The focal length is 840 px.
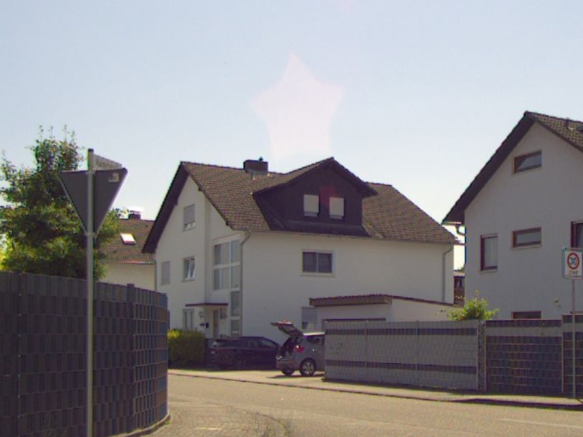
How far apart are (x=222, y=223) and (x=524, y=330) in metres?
24.6

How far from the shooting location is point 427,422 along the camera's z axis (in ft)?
37.9

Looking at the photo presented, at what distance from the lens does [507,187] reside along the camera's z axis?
29629 mm

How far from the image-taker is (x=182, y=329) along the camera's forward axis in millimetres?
38947

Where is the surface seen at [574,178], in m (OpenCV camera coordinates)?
(9.09, -1.22, 26.84)

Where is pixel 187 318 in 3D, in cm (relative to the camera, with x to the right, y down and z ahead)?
(-485, 456, 3929)

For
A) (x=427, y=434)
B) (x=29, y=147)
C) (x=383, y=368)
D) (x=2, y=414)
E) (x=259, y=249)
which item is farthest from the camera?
(x=259, y=249)

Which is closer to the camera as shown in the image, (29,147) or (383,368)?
(29,147)

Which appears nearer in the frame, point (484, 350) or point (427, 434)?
point (427, 434)

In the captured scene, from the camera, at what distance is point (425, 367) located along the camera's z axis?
932 inches

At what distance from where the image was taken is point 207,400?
13.9m

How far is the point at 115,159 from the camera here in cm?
901

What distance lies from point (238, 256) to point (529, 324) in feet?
72.1

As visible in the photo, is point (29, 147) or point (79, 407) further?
point (29, 147)

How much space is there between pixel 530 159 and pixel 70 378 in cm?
2232

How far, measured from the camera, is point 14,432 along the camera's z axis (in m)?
8.43

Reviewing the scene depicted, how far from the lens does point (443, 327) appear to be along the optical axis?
23.3 metres

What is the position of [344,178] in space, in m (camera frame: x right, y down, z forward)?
(2.81, -1.94, 44.17)

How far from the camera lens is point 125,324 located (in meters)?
10.8

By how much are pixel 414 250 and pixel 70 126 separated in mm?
28046

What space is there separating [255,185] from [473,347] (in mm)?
23937

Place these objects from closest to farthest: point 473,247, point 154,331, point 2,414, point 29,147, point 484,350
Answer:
point 2,414, point 154,331, point 29,147, point 484,350, point 473,247

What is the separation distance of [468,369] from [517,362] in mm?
1768
